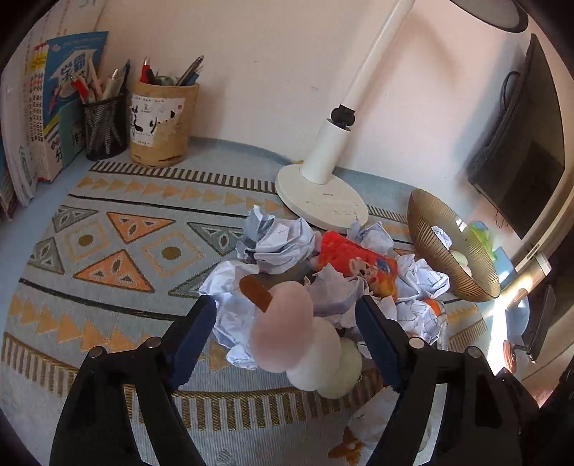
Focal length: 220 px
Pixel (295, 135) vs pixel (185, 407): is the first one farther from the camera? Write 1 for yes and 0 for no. 1
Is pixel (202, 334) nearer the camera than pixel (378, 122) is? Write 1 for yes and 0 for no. 1
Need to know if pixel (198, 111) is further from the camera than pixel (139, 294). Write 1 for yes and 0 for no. 1
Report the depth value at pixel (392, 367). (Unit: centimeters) about 6.5 cm
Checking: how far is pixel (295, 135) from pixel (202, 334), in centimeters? about 36.3 cm
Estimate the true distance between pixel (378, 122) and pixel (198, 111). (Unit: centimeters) about 32.9 cm
